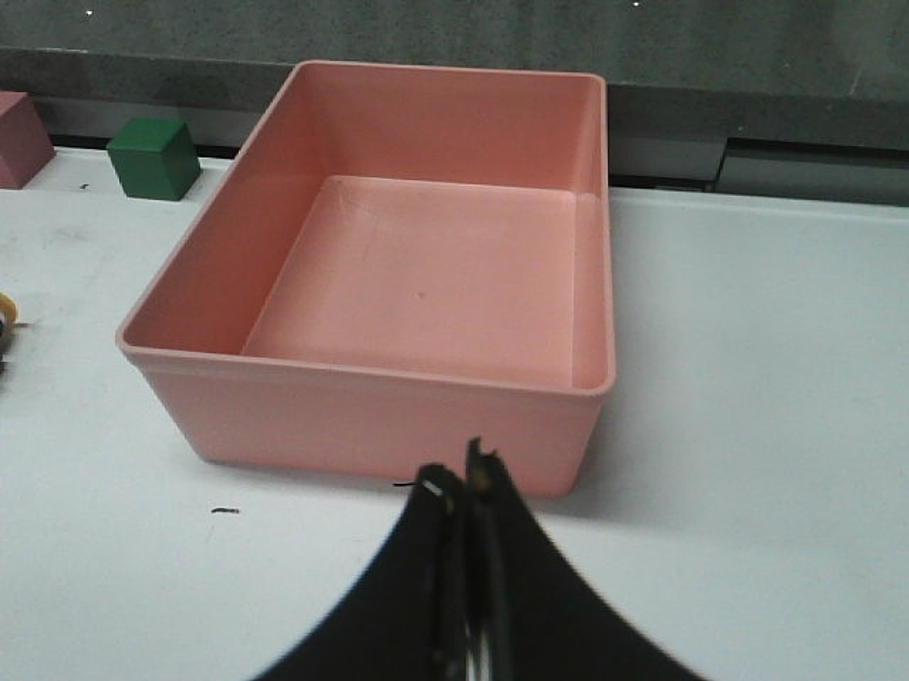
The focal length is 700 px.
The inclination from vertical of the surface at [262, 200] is 3 deg.
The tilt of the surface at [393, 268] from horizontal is 1 deg.
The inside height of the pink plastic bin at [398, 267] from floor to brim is 9.8 cm.
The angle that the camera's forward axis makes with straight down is 44 deg.
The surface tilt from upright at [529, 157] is 1 deg.
